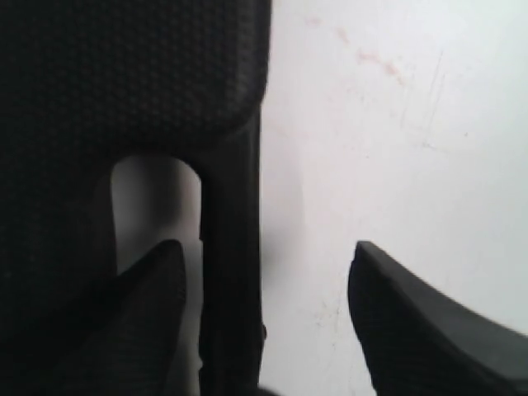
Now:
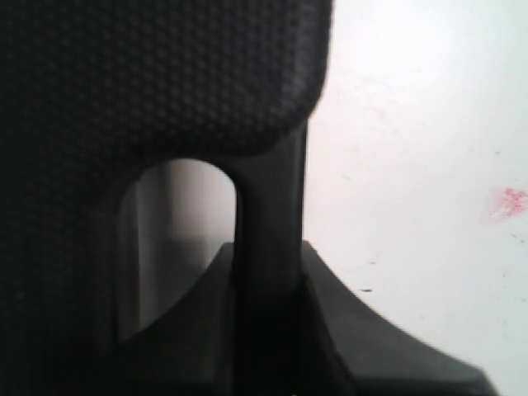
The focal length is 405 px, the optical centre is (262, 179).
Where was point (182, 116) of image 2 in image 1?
moved
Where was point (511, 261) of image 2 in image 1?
out of view
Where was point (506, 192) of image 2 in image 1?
out of view
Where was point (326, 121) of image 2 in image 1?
out of view
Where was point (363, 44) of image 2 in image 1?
out of view
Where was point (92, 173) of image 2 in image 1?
moved
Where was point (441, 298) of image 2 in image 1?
out of view
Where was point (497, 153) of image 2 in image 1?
out of view
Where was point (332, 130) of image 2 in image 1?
out of view
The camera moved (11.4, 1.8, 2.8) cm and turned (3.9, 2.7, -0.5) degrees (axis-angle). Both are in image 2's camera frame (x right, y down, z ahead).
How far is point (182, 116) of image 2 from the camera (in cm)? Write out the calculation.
In image 1: it moved, so can't triangulate
Depth ~ 6.6 cm
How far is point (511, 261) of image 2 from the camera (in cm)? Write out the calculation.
In image 1: out of view, so can't triangulate
Depth ~ 17.4 cm
